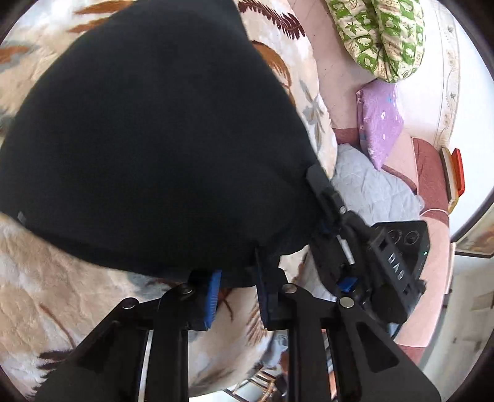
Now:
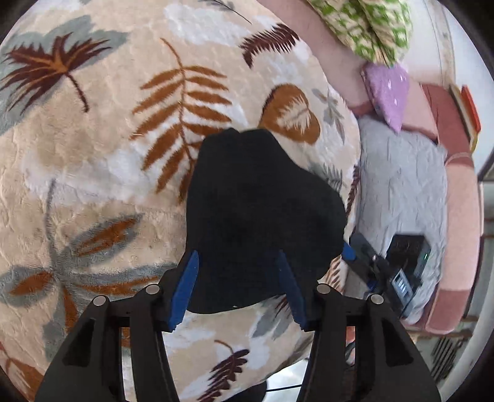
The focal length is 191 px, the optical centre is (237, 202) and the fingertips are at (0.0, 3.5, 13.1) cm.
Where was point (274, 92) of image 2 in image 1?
[256, 43]
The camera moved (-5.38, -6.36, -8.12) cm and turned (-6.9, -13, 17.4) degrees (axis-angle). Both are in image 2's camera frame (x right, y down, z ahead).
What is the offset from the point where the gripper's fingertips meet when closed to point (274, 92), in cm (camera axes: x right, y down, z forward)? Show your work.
Match in image 1: (256, 43)
Lens distortion: too large to triangulate
Estimated depth ~ 22.4 cm
Right of the camera ~ 4.9 cm
Down from the camera ~ -15.0 cm
From the fingertips = (right, down, depth) - fingertips = (4.9, -15.0, 22.4) - (0.0, 3.5, 13.1) = (4.9, -18.5, 9.3) cm
Would the fingertips close on that exact spot? no
